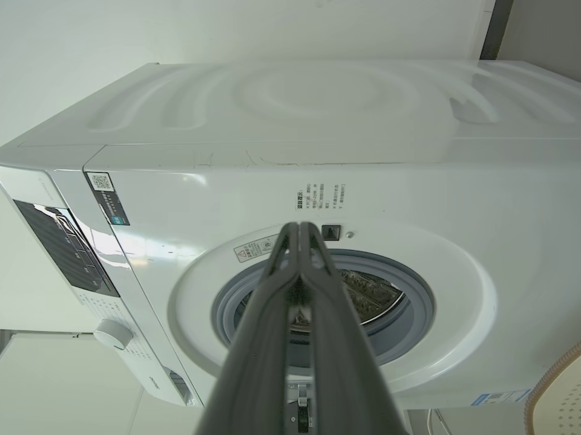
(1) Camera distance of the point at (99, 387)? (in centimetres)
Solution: I'd say 130.0 centimetres.
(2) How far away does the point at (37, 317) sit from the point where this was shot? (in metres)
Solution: That's 1.449 metres.
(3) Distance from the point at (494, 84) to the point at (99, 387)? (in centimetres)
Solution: My estimate is 173.5 centimetres.
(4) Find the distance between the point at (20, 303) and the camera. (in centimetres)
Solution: Roughly 138.4 centimetres from the viewpoint.
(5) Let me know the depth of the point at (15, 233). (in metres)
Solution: Somewhere near 1.106 metres.
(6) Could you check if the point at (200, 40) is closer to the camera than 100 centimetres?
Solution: yep
